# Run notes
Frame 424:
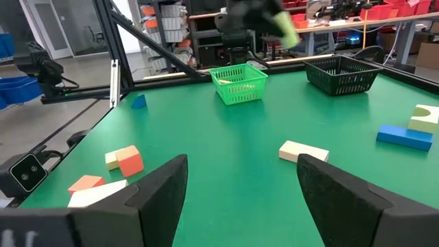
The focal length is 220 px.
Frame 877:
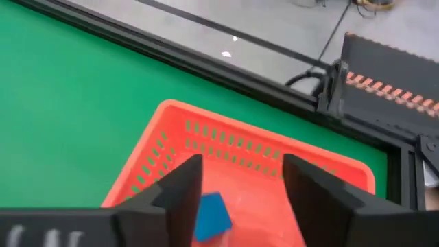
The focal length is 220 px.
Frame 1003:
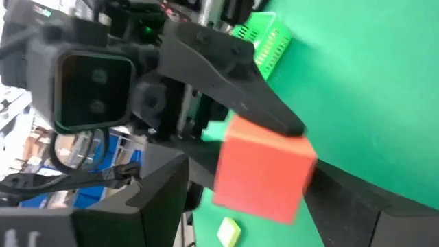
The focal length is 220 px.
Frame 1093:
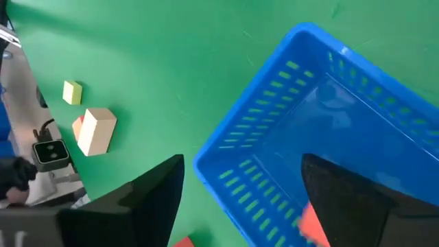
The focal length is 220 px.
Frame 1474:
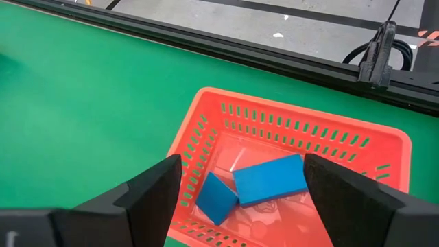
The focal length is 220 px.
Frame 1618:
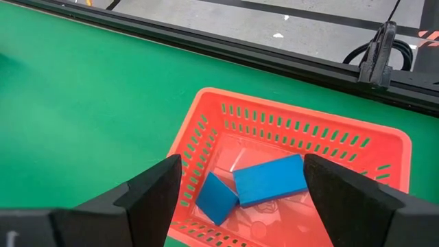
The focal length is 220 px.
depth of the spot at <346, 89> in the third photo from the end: 0.15 m
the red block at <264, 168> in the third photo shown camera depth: 0.08 m
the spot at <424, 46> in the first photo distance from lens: 2.68 m
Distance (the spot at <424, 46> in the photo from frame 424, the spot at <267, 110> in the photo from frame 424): 3.36 m
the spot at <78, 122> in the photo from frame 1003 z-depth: 0.12 m
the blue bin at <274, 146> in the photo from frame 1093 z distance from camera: 0.18 m
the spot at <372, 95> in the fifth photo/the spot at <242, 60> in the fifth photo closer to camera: The spot at <372, 95> in the fifth photo
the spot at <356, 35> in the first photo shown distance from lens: 3.34 m
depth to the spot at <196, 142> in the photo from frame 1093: 0.23 m
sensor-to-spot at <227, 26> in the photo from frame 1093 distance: 0.20 m
